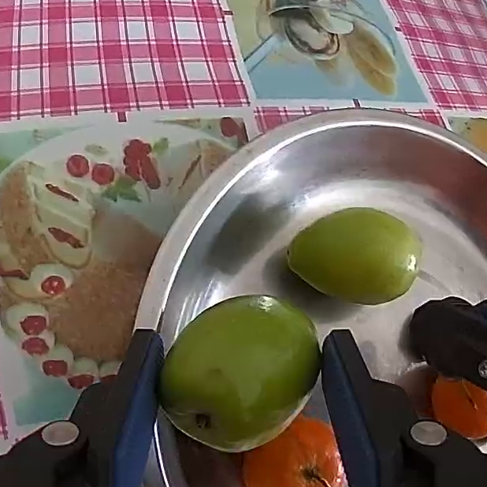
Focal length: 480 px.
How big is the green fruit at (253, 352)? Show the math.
Real size ≈ 4.0 cm
Endpoints: (193, 440), (288, 302)
Apparent size = √((288 - 193)² + (440 - 302)²) = 168 px
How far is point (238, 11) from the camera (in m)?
0.25
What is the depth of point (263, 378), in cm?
10.2
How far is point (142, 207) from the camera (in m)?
0.19
